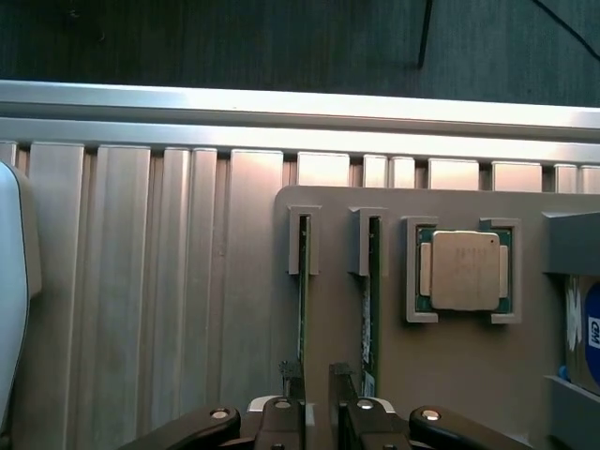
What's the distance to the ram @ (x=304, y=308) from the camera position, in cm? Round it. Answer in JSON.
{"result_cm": 19}
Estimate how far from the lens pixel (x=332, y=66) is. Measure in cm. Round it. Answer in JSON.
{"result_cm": 110}
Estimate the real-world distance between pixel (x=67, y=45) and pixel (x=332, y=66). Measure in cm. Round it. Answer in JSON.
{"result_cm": 77}
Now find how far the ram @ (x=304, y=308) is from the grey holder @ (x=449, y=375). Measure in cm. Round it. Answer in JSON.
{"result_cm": 10}
